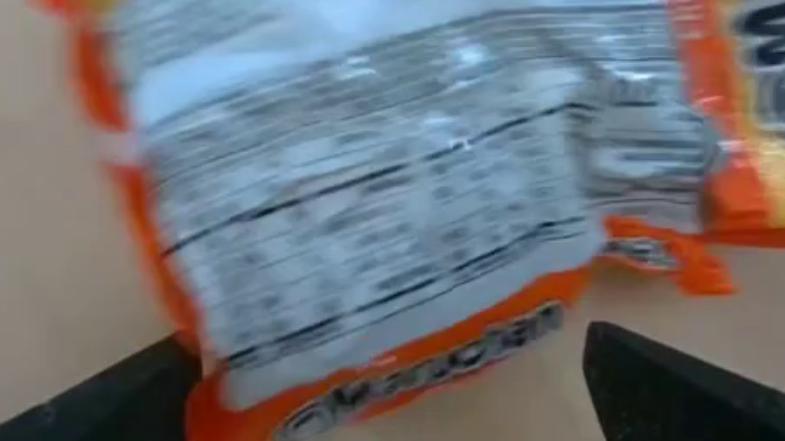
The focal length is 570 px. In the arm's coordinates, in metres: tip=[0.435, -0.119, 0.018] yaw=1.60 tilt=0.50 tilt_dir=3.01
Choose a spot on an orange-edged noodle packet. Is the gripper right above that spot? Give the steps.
Orange-edged noodle packet: pixel (376, 211)
Going straight down, the gripper lands at: (393, 361)
Gap right in the picture ≈ -0.006 m
Gap up in the picture ≈ 0.024 m
Picture right, in the arm's axes = (cos(yaw), sin(yaw)) = (cos(1.60), sin(1.60)) = (-0.029, 1.000)
Picture up, in the arm's axes = (-sin(yaw), cos(yaw)) = (-1.000, -0.029)
Move = gap right · picture right + gap up · picture up = -0.006 · (-0.029, 1.000) + 0.024 · (-1.000, -0.029) = (-0.024, -0.007) m
New position = tip + move = (0.435, -0.119) + (-0.024, -0.007) = (0.411, -0.126) m
Distance to move = √((-0.024)² + (-0.007)²) = 0.025 m
Lined up (within 0.02 m)? 0.025 ≥ 0.02, so no
